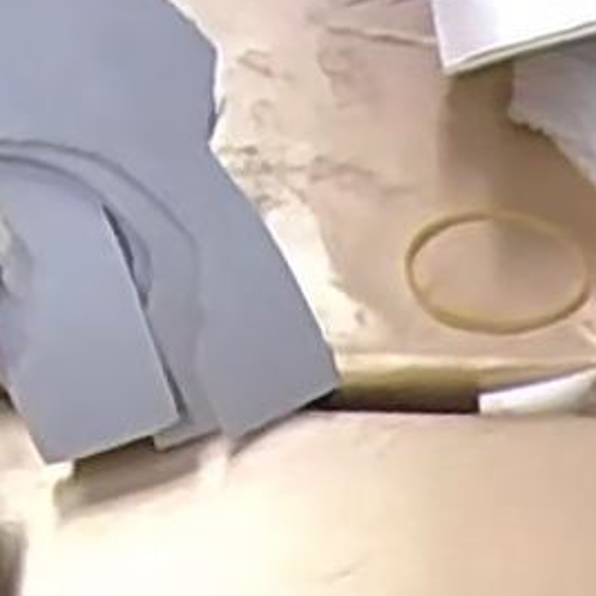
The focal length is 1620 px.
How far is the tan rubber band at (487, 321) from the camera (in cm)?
42.8
